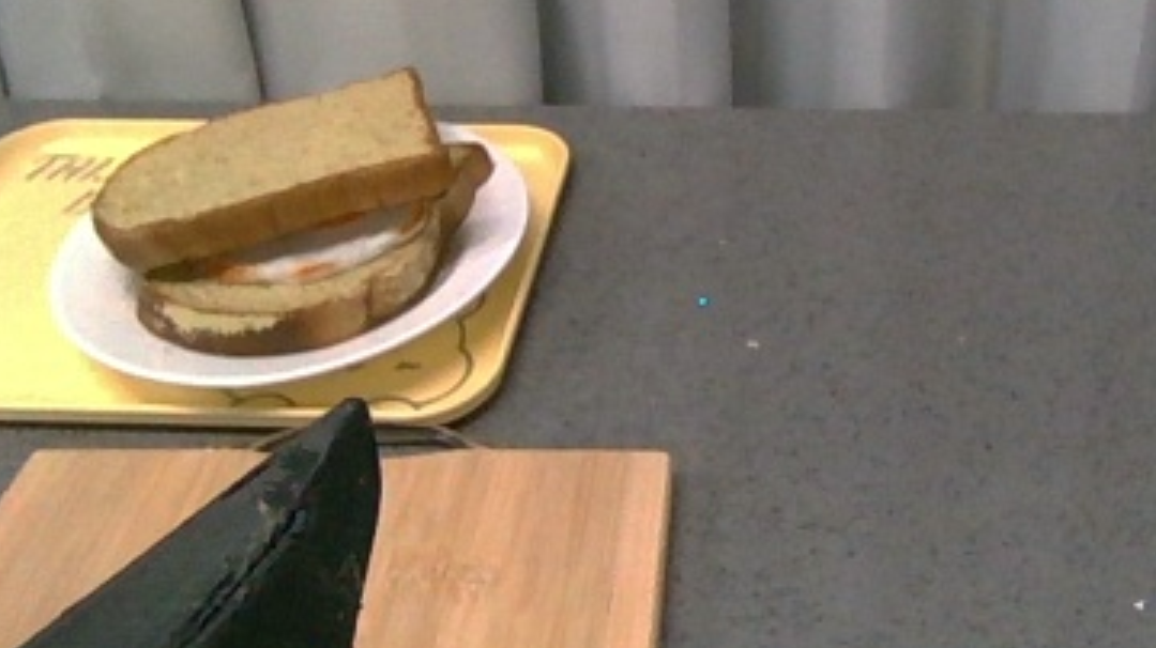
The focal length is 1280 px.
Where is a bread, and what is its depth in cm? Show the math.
Pixel: (290, 165)
Edges: (96, 218), (434, 129)
Span in pixels = √((434 − 96)² + (218 − 129)²) = 350 px
True span ≈ 13.6 cm
Distance = focal length × true span ÷ span in pixels = 1280 × 13.6 ÷ 350 = 49.7 cm
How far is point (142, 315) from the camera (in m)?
0.518
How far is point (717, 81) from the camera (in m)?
0.751
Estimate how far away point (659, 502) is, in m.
0.454
